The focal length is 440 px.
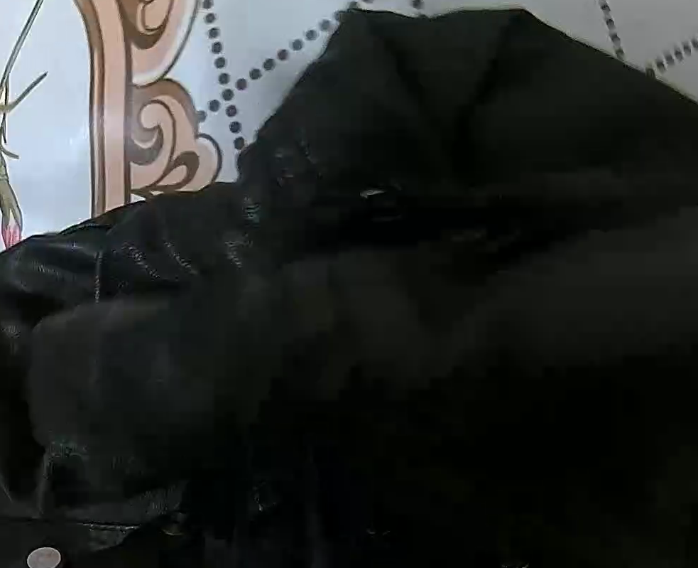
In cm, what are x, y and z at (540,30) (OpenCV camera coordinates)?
(7.4, -9.4, 13.1)

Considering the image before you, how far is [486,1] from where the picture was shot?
0.424 feet

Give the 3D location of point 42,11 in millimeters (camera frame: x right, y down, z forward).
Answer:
(-146, -147, 150)

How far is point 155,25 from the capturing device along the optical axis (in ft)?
0.493

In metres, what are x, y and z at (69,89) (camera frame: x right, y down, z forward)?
(-0.127, -0.098, 0.162)

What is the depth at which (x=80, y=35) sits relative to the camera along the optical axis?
0.153 metres

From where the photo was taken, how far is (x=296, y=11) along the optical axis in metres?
0.143

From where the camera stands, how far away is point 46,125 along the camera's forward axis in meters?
0.167

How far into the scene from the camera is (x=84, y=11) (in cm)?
15.0

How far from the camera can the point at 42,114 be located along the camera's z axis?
0.165m

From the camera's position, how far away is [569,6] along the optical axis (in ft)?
0.407

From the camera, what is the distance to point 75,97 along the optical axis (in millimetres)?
163
